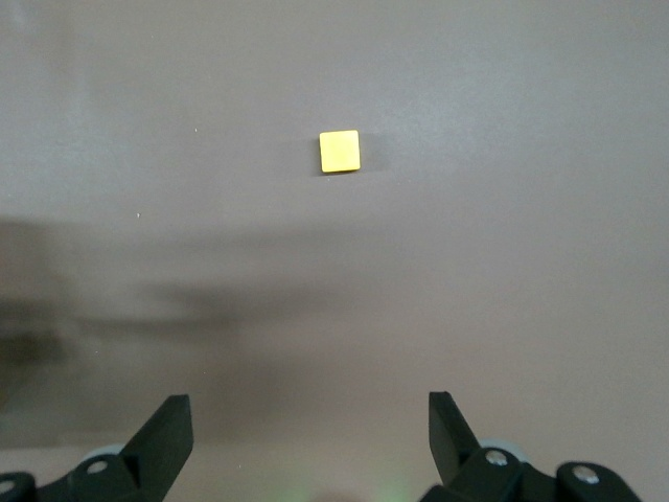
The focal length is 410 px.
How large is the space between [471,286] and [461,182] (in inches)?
6.01

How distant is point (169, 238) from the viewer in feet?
2.00

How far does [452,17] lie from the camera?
0.53 metres

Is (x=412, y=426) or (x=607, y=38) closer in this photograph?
(x=607, y=38)

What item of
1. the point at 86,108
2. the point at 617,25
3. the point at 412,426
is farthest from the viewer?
the point at 412,426

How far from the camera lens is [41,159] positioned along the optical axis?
23.38 inches

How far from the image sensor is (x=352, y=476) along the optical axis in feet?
2.20

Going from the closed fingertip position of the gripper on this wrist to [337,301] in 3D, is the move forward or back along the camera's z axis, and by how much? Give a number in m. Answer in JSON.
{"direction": "forward", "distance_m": 0.450}

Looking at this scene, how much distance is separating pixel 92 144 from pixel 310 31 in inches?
13.94

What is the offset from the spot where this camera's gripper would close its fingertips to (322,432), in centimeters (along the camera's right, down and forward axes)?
(-1.3, 23.4, 49.5)

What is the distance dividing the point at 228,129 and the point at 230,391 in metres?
0.41

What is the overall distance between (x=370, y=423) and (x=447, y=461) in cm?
56.3

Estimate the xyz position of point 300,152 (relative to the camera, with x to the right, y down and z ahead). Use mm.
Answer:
(-52, -142, 573)

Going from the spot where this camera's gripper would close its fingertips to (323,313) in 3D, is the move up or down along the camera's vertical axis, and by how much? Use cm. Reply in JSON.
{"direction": "down", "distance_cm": 3.3}

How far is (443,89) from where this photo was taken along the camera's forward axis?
1.793 ft

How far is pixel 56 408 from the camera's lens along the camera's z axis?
676 mm

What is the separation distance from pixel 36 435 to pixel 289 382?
456 millimetres

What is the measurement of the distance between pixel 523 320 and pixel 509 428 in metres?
0.18

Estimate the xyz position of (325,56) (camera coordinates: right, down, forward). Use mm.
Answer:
(-16, -266, 547)

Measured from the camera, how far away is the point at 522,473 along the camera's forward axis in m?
0.10

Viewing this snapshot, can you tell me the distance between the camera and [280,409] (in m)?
0.65

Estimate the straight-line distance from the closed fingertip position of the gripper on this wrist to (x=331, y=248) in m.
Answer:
0.44

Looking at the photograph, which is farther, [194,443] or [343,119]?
[194,443]

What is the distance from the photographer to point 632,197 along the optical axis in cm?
56.0

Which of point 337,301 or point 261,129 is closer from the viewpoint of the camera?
point 261,129

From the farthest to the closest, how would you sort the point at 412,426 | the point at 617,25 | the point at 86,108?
the point at 412,426
the point at 86,108
the point at 617,25

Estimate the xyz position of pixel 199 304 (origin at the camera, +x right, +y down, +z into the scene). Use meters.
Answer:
(-0.214, 0.081, 0.627)
